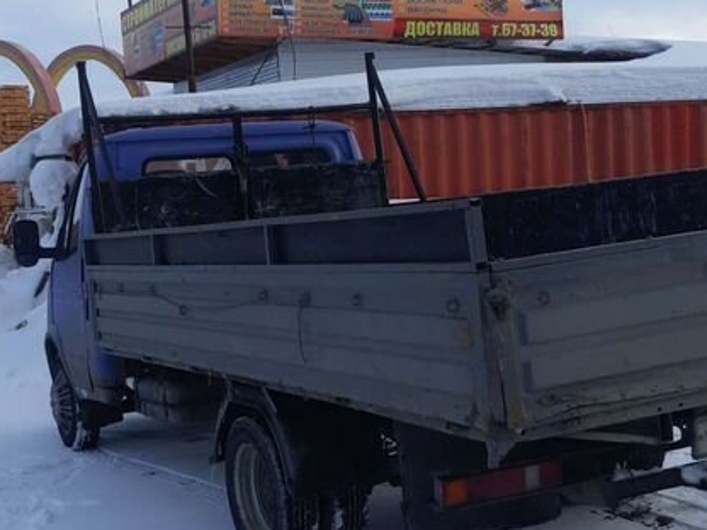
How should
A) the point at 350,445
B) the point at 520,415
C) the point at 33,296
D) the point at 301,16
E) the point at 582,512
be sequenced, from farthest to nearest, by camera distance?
the point at 301,16
the point at 33,296
the point at 582,512
the point at 350,445
the point at 520,415

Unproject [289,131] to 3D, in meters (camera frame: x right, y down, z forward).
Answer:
(-0.39, -0.82, 6.90)

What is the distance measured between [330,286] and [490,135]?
10392 mm

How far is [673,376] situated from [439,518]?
0.97 metres

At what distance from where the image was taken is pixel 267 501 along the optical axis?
494 cm

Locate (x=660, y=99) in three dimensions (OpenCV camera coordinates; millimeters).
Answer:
(3942, -2132, 14722)

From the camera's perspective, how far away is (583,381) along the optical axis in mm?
3285

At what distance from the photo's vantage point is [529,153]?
14.2 m

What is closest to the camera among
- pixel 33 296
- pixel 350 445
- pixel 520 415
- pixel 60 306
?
pixel 520 415

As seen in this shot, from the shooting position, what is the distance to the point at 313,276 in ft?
13.3

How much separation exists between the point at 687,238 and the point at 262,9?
21800 mm

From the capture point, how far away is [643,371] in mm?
3398

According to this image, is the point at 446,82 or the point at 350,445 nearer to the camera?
the point at 350,445

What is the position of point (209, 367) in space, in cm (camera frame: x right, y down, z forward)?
(-64, 46, 498)

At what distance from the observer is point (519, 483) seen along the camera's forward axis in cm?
395

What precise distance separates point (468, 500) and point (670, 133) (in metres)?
11.8

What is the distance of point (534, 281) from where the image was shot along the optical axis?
3.19 meters

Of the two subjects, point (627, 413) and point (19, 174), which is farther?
point (19, 174)

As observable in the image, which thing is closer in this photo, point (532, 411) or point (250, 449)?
point (532, 411)

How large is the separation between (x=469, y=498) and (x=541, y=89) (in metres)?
11.0

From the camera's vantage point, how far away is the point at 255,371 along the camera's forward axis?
459 centimetres

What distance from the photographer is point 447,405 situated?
3383 millimetres

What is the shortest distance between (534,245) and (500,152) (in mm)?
10044
